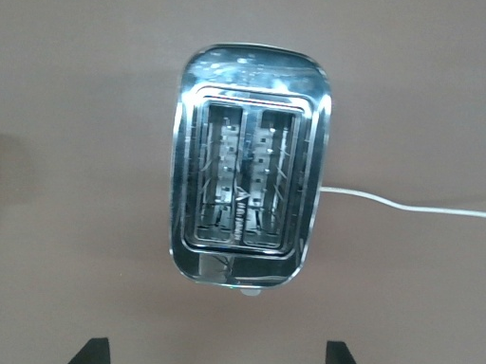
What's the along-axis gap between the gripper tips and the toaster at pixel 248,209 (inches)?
8.9
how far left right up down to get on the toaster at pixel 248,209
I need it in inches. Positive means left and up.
[-0.6, 1.6]
